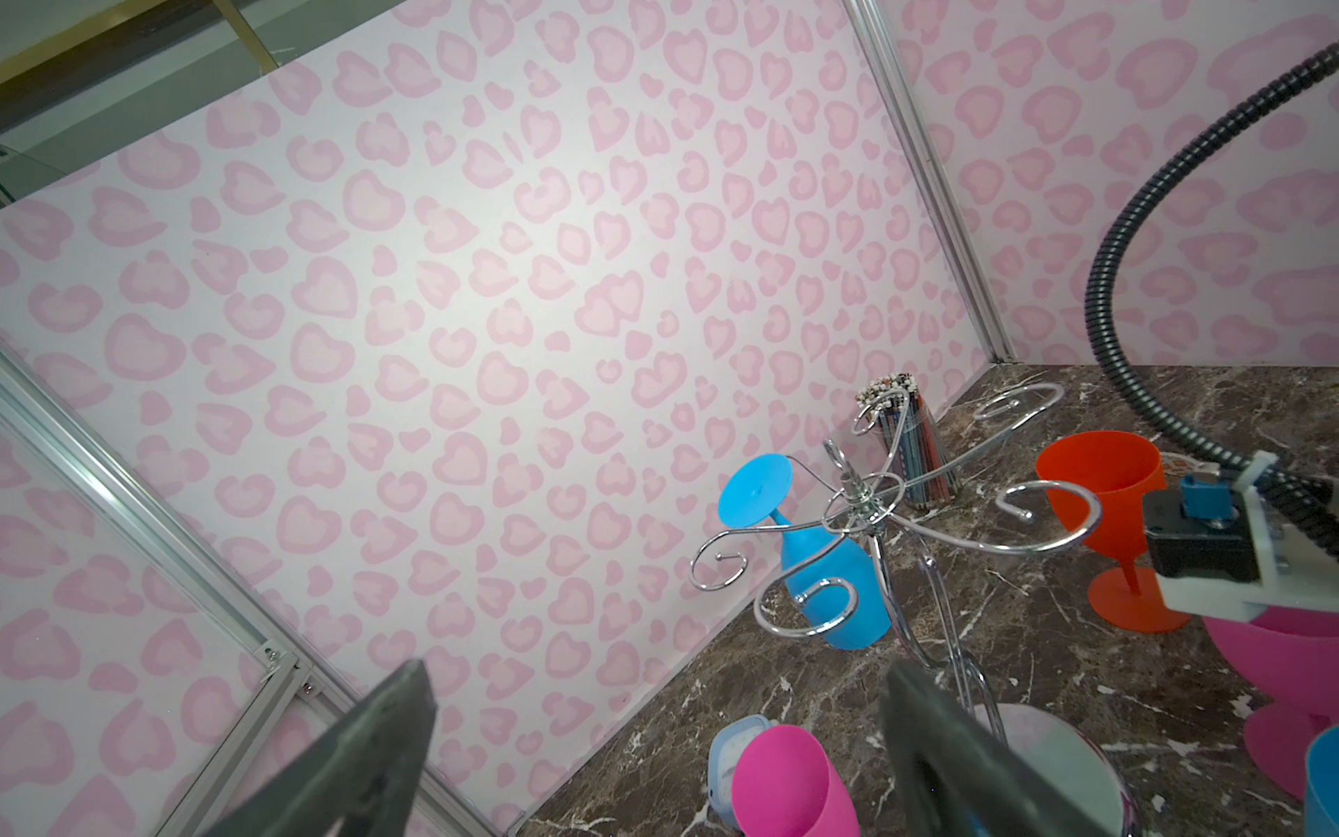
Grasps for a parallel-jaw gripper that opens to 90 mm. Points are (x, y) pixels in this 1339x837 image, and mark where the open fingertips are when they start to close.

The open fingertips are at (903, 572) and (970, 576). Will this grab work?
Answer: Yes

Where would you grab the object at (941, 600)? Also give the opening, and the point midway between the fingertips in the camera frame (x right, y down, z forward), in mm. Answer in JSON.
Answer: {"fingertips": [[928, 610], [943, 544]], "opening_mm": 62, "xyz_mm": [223, 115, 367]}

